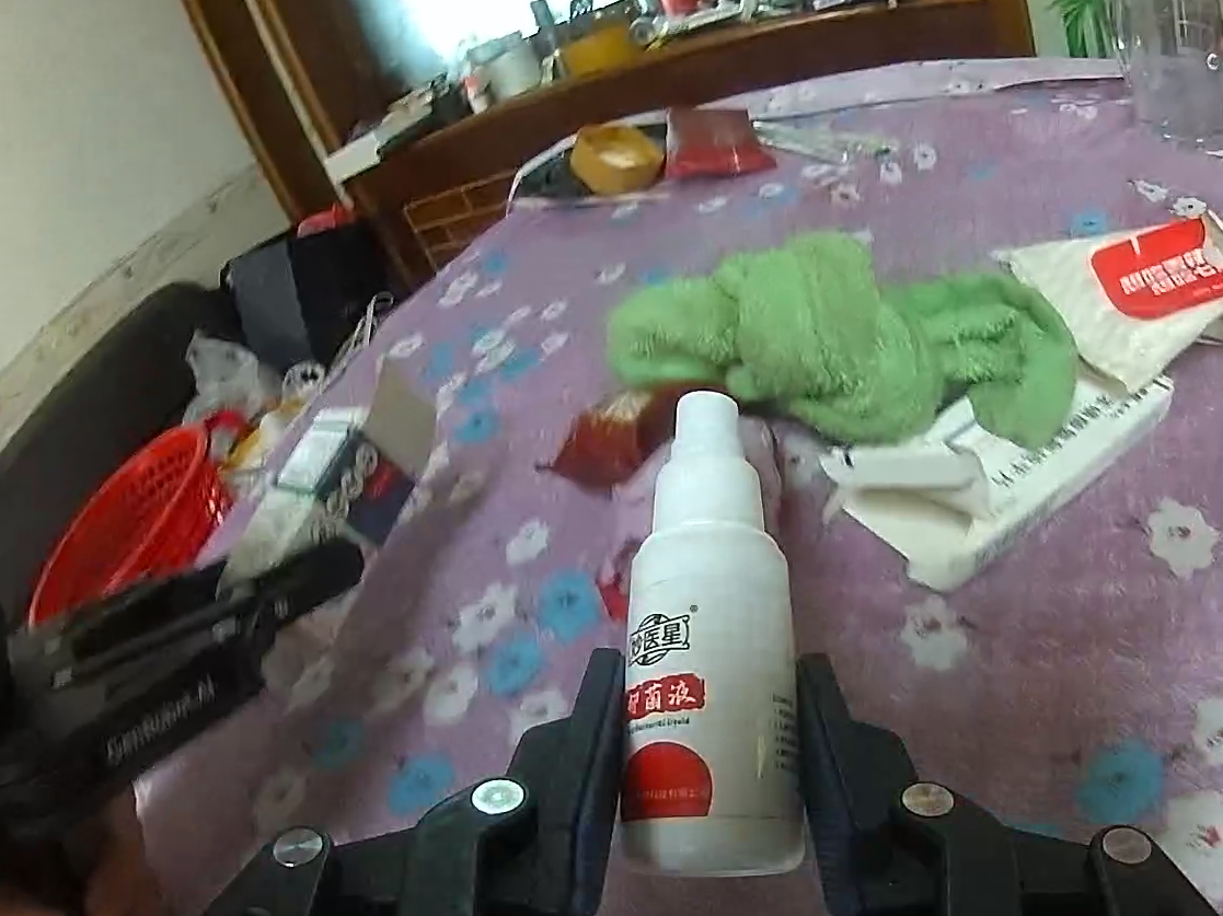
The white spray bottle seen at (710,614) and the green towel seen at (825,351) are 4 in apart.
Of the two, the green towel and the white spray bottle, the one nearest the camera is the white spray bottle.
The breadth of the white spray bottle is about 1 in.
